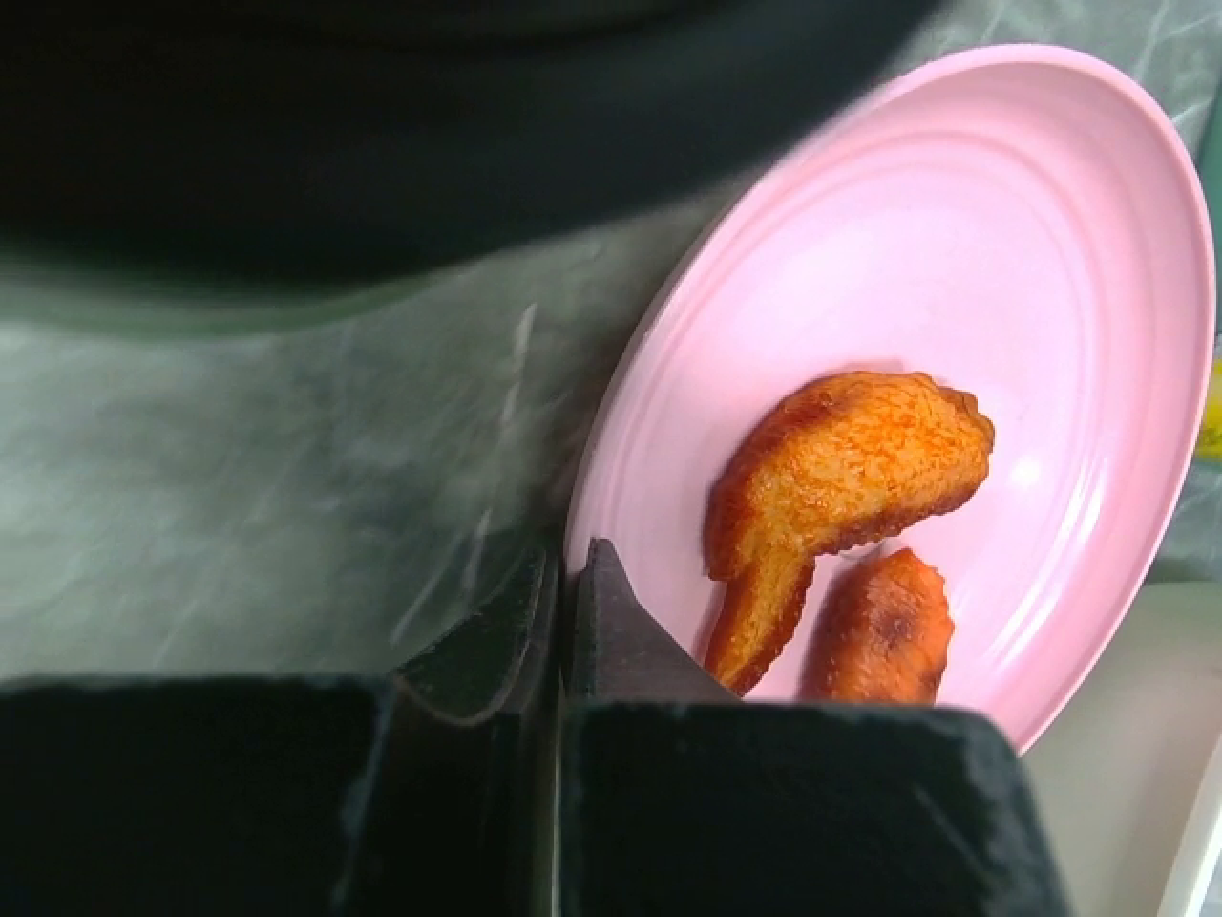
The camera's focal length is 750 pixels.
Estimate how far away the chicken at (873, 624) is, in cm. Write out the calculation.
True span ≈ 3.6 cm
Endpoints: (818, 622), (954, 628)
Apparent span = √((954 − 818)² + (628 − 622)²) = 136 px
Distance = focal length × true span ÷ apparent span = 750 × 3.6 ÷ 136 = 19.9 cm
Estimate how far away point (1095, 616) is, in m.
0.226
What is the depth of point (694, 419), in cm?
14.8
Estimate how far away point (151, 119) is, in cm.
10.3
